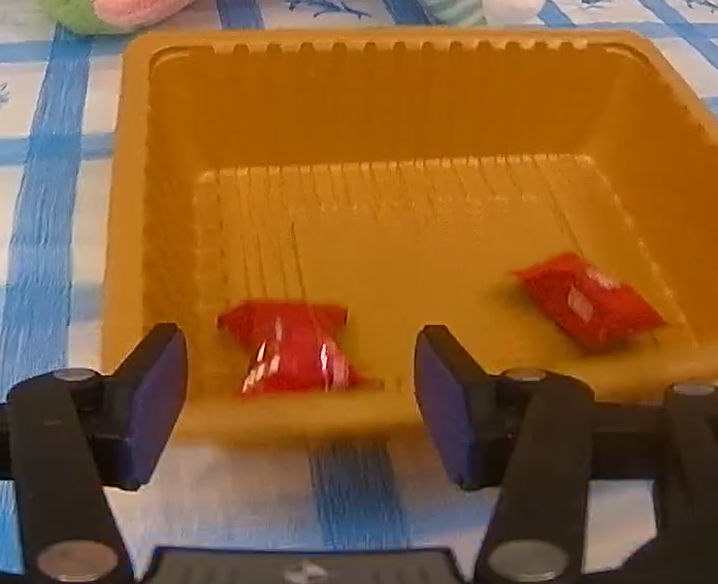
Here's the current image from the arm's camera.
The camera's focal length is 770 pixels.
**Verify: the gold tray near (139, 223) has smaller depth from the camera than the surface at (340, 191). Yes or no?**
Yes.

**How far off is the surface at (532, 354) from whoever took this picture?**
313 millimetres.

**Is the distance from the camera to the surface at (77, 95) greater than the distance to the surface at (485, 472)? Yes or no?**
Yes.

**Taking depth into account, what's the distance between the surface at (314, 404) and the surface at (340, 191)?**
175 millimetres.

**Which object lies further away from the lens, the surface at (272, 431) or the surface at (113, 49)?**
The surface at (113, 49).

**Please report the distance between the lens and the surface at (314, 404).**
215 millimetres.

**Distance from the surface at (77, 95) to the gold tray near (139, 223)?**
203 millimetres.

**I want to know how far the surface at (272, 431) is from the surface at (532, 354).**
141 millimetres.

